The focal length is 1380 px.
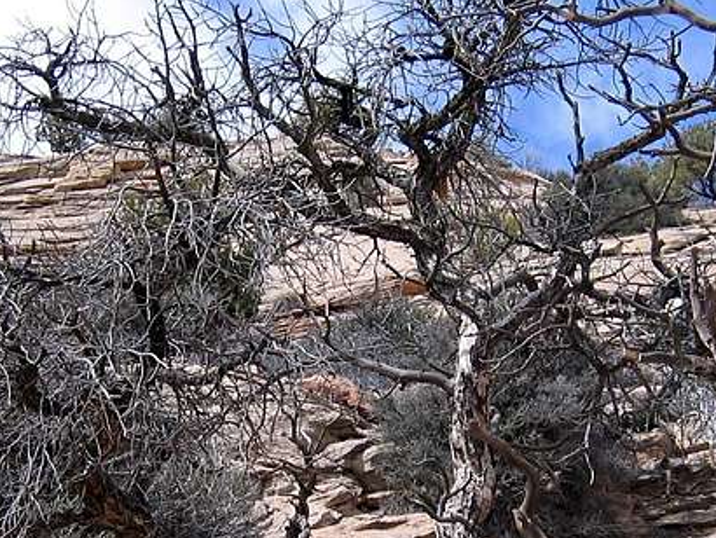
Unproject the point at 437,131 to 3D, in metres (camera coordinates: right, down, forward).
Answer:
(0.46, -0.78, 8.03)

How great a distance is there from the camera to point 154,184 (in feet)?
25.3

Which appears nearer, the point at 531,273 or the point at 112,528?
the point at 112,528

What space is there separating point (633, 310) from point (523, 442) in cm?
341

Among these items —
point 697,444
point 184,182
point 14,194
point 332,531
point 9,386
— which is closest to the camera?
point 9,386

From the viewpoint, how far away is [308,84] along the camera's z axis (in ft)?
25.1

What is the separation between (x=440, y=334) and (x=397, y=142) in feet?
18.5

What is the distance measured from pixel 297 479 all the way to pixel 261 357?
63 cm

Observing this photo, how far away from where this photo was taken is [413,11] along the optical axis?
26.7 feet

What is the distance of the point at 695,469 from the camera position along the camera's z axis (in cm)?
1354

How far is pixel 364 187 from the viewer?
8.19 m

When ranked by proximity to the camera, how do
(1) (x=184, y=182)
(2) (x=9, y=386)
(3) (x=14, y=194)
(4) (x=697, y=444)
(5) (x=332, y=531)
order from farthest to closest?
(3) (x=14, y=194) > (4) (x=697, y=444) > (5) (x=332, y=531) > (1) (x=184, y=182) > (2) (x=9, y=386)

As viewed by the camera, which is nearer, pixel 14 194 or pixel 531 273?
pixel 531 273

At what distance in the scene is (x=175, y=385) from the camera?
21.4ft

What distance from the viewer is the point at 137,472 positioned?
6.49 m

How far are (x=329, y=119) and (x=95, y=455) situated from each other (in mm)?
2353

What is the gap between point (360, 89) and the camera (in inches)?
304

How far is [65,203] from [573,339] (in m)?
12.2

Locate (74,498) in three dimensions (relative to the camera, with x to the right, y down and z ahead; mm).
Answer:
(-1324, 1076, 6490)

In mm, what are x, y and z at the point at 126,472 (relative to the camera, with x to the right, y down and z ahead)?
(-1119, 989, 6728)

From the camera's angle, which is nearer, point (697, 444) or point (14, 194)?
point (697, 444)

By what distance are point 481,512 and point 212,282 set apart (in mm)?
1791

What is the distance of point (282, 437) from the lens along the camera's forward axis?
14.8 metres
